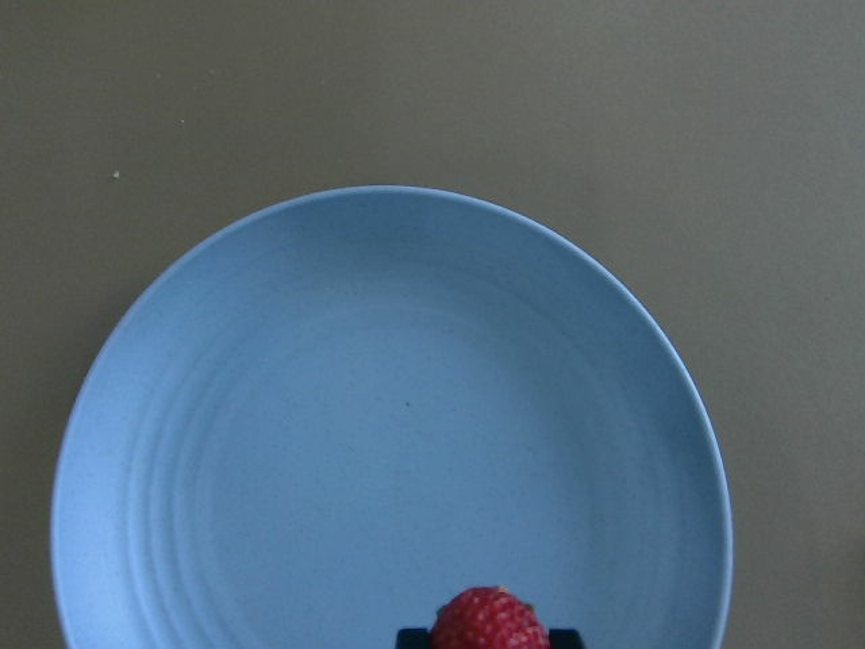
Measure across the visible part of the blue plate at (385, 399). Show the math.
Real span ~ 21.2 cm
Edge pixels: (72, 417), (706, 417)
Span in the image = 706 - 72 = 634 px
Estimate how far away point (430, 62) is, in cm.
24.8
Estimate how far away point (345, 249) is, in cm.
22.7
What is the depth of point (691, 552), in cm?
20.4
